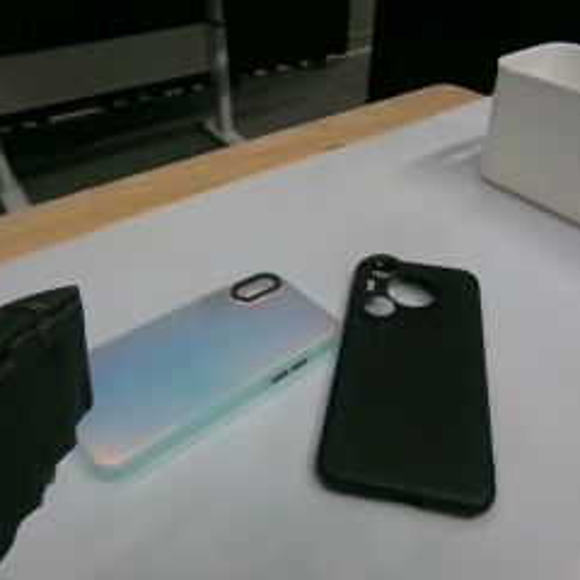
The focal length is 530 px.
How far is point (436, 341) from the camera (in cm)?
28.5
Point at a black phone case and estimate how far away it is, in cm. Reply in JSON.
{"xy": [404, 445], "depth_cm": 23.5}
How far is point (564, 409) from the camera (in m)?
0.264
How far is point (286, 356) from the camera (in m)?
0.279
